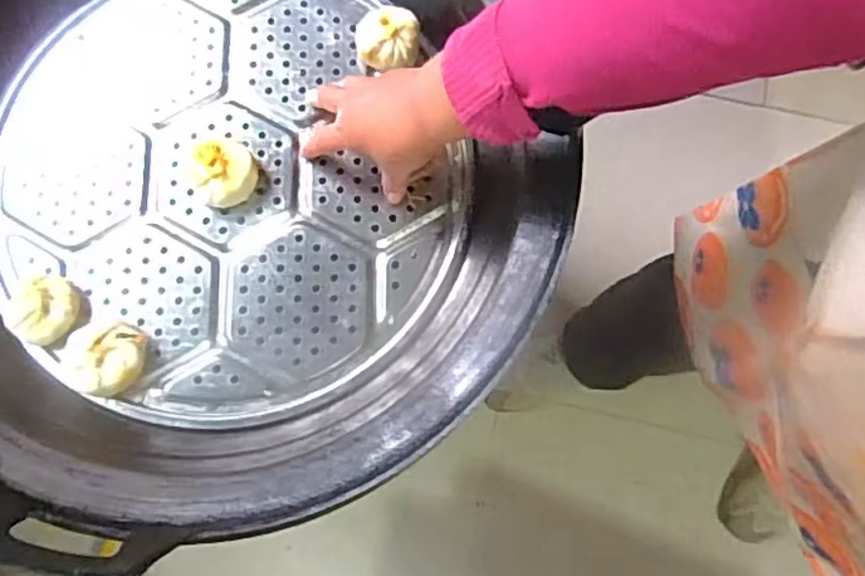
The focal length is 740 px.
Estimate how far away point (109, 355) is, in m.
0.598
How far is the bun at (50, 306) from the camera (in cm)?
62.6
